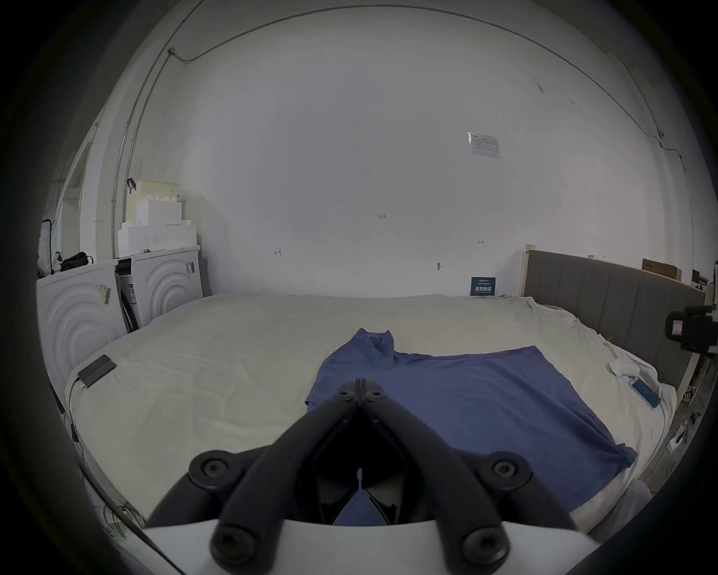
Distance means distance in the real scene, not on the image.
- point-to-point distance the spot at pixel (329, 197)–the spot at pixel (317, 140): 389 millimeters
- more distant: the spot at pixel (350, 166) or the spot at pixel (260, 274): the spot at pixel (260, 274)
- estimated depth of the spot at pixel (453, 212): 1111 millimeters
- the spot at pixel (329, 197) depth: 1154 millimeters
